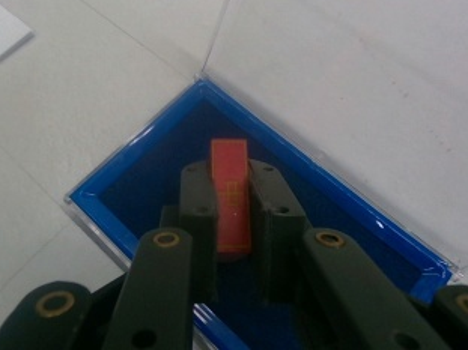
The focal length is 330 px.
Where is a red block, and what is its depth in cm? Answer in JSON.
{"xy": [230, 173], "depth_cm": 9.7}
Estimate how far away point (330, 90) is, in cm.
17.3
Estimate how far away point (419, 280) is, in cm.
12.5
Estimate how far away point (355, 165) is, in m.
0.16
